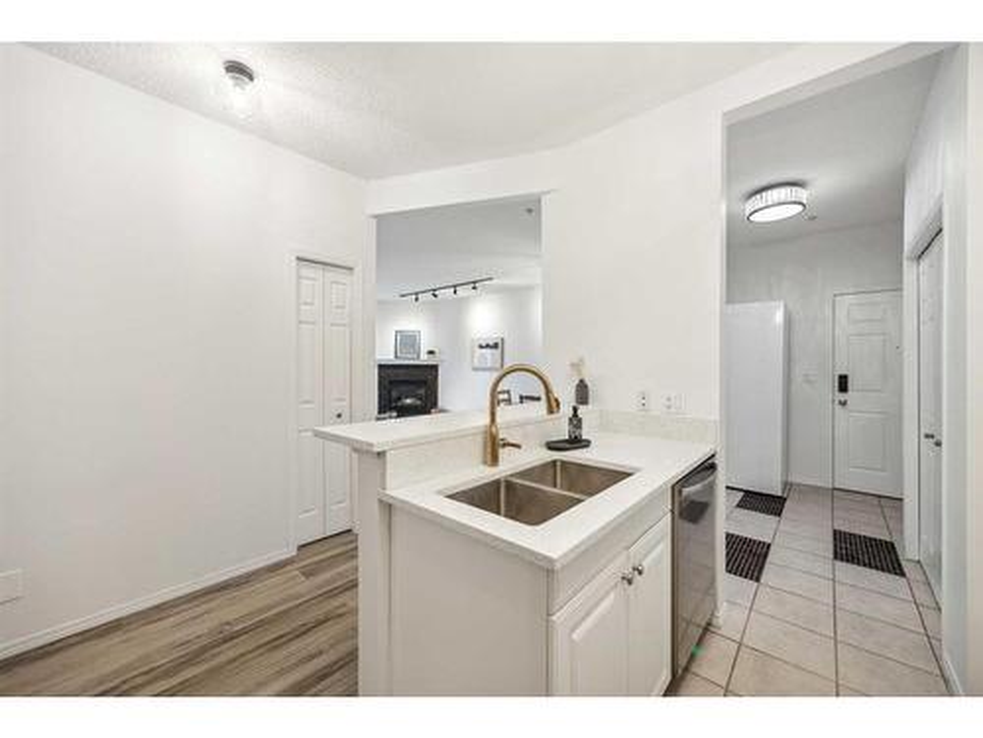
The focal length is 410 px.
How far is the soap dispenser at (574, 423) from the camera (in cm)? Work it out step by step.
Endpoints: (575, 404), (575, 442)
Actual size ≈ 17.5 cm
Size in the image = 442 - 404 = 38 px
Depth = focal length * actual size / size in the image = 410 * 17.5 / 38 = 188.8 cm
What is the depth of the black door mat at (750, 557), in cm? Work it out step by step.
Endpoints: (725, 545), (768, 556)
Actual size ≈ 29.2 cm
Size in the image = sqrt((768 - 725)^2 + (556 - 545)^2) = 44 px
Depth = focal length * actual size / size in the image = 410 * 29.2 / 44 = 272.1 cm
